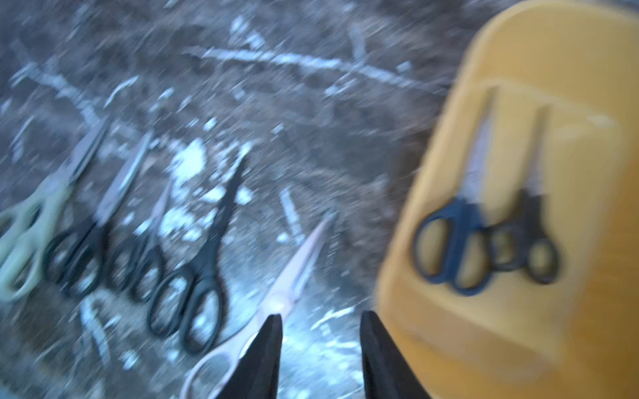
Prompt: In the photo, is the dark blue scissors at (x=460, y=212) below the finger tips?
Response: Nope.

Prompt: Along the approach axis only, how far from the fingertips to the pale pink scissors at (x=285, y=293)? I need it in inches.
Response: I'd say 3.1 inches.

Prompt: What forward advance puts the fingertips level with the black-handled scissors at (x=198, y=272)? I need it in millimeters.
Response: Around 96 millimeters to go.

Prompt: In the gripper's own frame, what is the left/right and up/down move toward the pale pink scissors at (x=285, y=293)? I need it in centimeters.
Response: Go 3.0 centimeters to the left and 6.9 centimeters down.

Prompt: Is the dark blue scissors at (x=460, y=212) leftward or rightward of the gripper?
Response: Going by the photo, right.

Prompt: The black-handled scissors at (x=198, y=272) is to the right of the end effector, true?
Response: nope

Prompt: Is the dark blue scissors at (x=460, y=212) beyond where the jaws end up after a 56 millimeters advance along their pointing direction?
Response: yep

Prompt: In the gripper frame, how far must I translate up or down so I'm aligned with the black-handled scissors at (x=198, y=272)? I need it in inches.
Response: Go 2.4 inches down.

